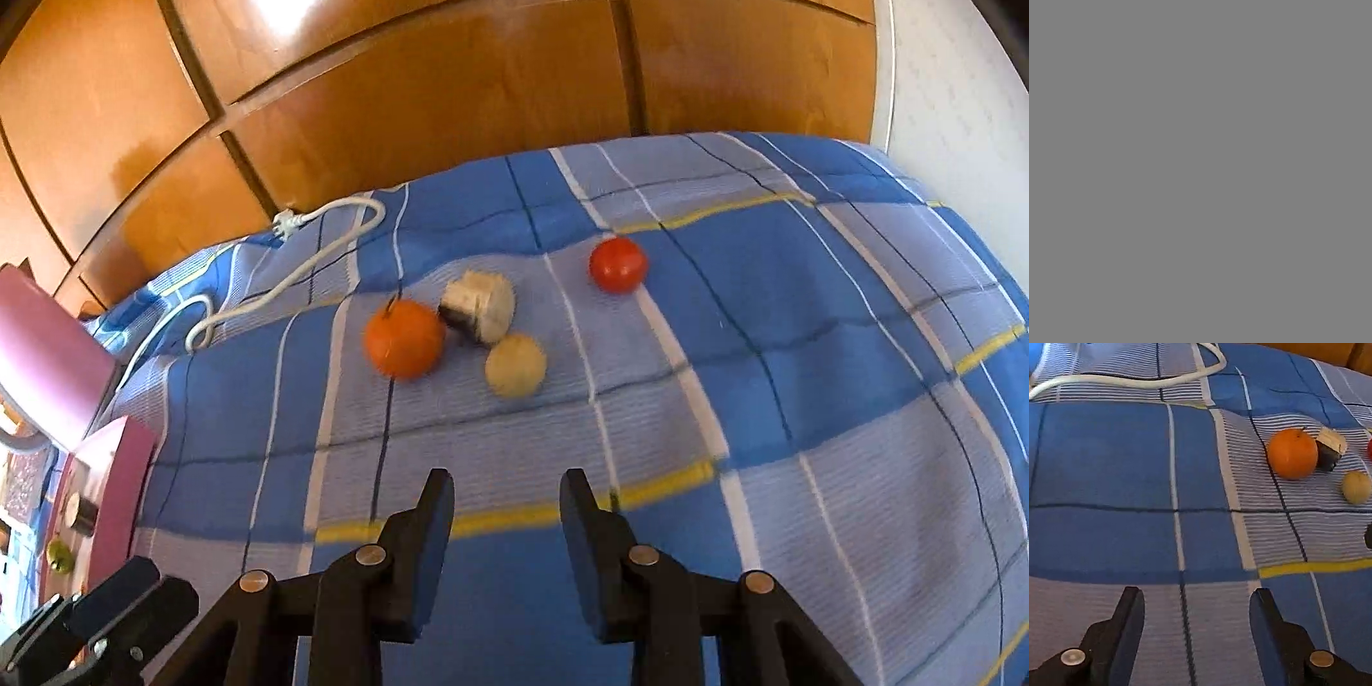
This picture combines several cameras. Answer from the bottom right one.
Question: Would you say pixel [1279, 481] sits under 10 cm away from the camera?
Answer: No.

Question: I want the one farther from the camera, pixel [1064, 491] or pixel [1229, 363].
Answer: Pixel [1229, 363].

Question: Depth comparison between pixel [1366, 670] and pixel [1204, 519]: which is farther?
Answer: Pixel [1204, 519].

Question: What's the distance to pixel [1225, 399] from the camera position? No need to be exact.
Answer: 28 cm.

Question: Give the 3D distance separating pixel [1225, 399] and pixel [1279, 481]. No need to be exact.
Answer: 10 cm.

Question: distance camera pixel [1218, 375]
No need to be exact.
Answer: 29 cm.

